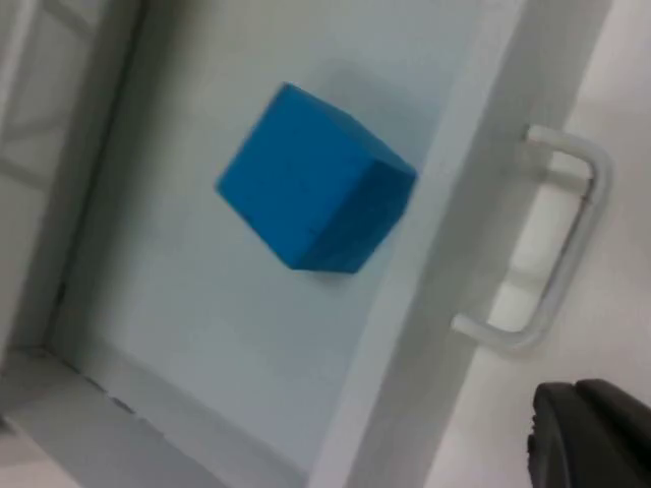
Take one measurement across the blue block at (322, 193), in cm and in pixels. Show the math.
True size ≈ 6.4 cm
Opposite edges: (248, 138), (382, 238)
Size in the image = √((382 - 248)² + (238 - 138)²) = 167 px
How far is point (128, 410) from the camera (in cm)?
31.9
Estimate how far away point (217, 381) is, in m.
0.290
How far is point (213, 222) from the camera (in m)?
0.303
